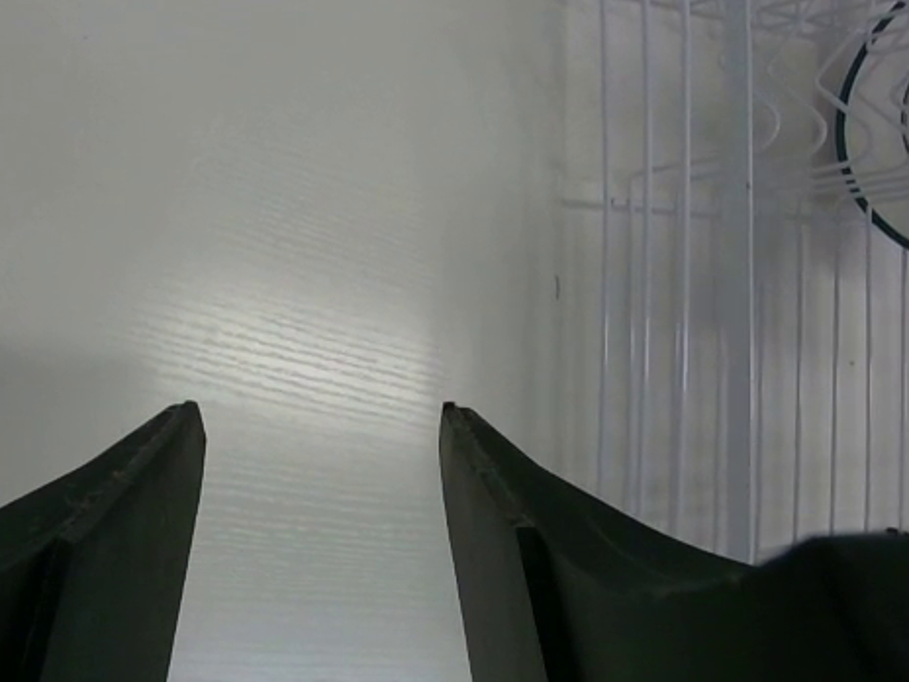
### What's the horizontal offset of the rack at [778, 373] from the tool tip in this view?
From here, 252mm to the right.

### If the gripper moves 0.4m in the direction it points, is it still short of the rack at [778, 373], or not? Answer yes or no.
no

